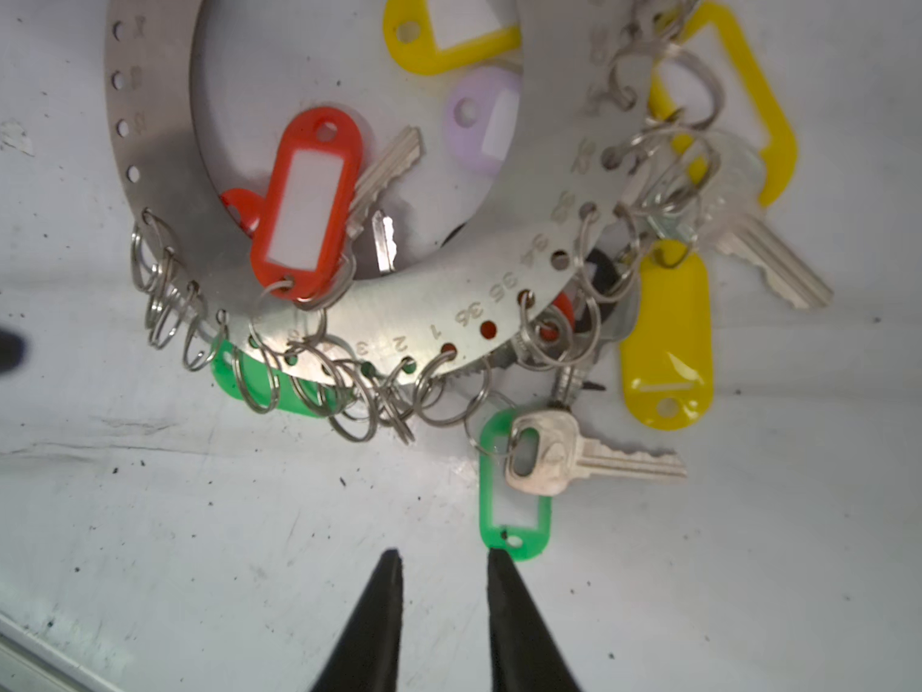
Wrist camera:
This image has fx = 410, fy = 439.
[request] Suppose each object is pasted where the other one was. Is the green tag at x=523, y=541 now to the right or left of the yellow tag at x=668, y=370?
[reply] right
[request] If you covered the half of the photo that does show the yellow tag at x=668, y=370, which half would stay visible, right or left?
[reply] left
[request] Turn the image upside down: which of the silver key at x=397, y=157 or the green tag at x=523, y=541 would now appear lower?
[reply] the silver key
